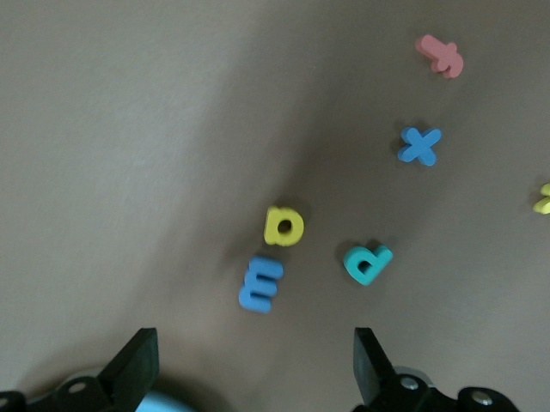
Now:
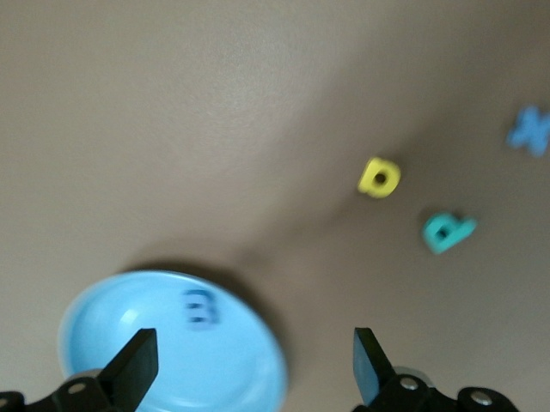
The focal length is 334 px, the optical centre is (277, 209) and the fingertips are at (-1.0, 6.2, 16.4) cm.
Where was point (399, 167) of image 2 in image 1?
[300, 212]
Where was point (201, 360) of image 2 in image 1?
out of view
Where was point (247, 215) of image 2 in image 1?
[150, 298]
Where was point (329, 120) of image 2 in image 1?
[214, 178]
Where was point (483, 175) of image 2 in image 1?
[386, 200]
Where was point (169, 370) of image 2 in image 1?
out of view
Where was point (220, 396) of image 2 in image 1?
out of view
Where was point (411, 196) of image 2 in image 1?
[322, 236]
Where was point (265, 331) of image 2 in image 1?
out of view
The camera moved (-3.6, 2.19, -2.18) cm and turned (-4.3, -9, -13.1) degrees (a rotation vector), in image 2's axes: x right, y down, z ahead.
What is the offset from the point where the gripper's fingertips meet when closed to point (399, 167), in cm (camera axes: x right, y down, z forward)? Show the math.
Same point in image 1: (300, 212)
Lens distortion: small
Without the rotation = (300, 212) rotated by (4.3, 9, 13.1) degrees = (355, 198)
Shift in x = 355 - 399 = -44 px
Pixels from centre = 355 - 277 = 78 px
Depth = (focal length * move right - pixels from centre * move ahead) / shift = (334 * (-3.6) - 78 * (-2.18)) / (-44) = (-1202.4 - (-170.04)) / (-44) = -1032.36 / (-44) = 23.5 cm
Right of the camera = (x - centre x) * depth / focal length = (399 - 277) * 23.5 / 334 = 8.6 cm
Down from the camera = (y - centre y) * depth / focal length = (167 - 209) * 23.5 / 334 = -3.0 cm
From the fingertips = (right, down, depth) - fingertips = (8.6, -3.0, 23.5) - (-1.0, 6.2, 16.4) = (9.6, -9.2, 7.1) cm
Would the fingertips close on that exact spot? no
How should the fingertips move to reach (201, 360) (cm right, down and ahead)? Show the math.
Same point in image 1: out of view, so can't triangulate
Estimated depth ~ 30.5 cm
Right of the camera = (x - centre x) * depth / focal length = (201 - 277) * 30.5 / 334 = -6.9 cm
Down from the camera = (y - centre y) * depth / focal length = (360 - 209) * 30.5 / 334 = 13.8 cm
From the fingertips = (right, down, depth) - fingertips = (-6.9, 13.8, 30.5) - (-1.0, 6.2, 16.4) = (-5.9, 7.6, 14.1) cm
Would the fingertips close on that exact spot? no
